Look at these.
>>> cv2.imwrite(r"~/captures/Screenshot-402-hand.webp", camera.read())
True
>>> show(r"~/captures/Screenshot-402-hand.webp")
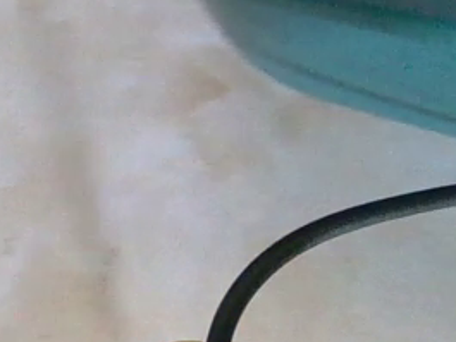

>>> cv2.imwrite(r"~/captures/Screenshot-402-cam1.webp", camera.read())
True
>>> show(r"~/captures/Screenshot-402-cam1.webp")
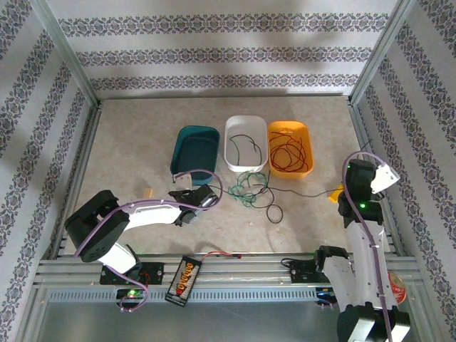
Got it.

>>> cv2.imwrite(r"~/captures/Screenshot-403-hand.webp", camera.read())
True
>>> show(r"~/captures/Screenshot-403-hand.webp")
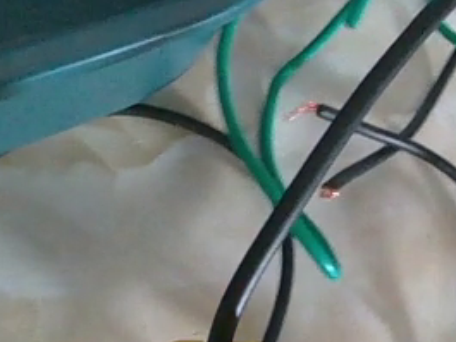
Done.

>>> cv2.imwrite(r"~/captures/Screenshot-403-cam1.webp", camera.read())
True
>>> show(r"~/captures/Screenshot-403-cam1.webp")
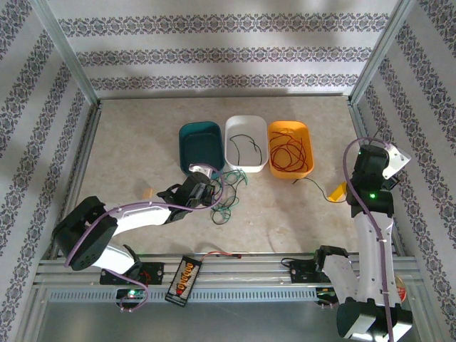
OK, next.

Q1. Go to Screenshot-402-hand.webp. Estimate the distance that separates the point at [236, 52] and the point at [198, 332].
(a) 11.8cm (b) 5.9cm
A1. b

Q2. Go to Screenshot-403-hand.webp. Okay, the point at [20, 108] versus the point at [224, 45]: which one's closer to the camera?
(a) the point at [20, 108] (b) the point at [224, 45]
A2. a

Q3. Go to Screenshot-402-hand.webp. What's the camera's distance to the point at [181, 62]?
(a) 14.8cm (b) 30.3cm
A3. a

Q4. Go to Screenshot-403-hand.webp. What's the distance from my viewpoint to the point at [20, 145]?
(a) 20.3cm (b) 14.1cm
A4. b

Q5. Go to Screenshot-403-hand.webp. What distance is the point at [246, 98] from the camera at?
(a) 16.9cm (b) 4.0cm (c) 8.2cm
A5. a

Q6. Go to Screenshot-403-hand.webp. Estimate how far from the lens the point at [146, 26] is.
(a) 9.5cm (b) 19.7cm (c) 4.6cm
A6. a

